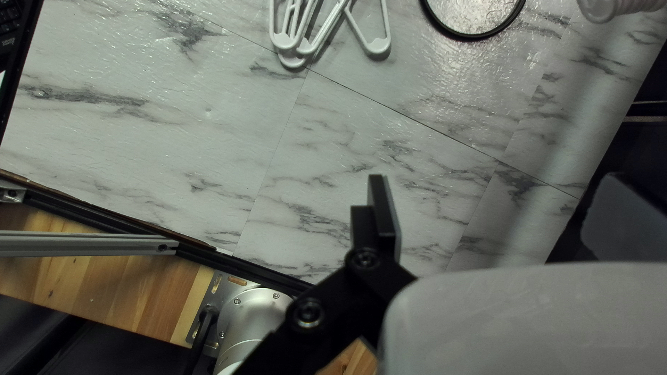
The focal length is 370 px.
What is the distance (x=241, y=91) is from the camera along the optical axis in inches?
19.01

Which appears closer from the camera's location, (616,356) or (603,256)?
(616,356)

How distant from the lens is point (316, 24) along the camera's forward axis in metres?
0.479

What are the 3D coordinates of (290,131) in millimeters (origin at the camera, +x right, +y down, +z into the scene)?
(-61, -82, 503)

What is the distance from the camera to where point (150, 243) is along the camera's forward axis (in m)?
0.469

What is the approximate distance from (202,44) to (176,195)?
19.9 centimetres

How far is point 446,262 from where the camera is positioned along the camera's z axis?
579 mm

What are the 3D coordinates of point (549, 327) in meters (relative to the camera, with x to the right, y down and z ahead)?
(0.038, 0.024, 0.065)

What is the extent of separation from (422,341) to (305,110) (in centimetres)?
45.8

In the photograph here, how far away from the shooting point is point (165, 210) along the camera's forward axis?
501mm

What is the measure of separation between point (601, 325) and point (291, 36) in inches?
18.70

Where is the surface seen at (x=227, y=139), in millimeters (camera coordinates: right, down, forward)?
(-144, -69, 493)

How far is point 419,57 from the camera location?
1.660 ft

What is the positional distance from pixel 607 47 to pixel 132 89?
2.179 feet

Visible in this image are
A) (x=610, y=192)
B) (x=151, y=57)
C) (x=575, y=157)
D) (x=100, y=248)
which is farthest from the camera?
(x=575, y=157)

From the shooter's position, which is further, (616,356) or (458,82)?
(458,82)

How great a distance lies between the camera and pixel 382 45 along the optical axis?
486 mm

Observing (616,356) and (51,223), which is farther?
(51,223)

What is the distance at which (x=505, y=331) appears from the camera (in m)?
0.065

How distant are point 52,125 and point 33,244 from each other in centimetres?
17.2

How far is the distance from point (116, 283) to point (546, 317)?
574 mm

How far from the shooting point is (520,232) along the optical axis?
58.7cm

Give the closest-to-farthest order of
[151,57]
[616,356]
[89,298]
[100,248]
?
[616,356]
[100,248]
[151,57]
[89,298]
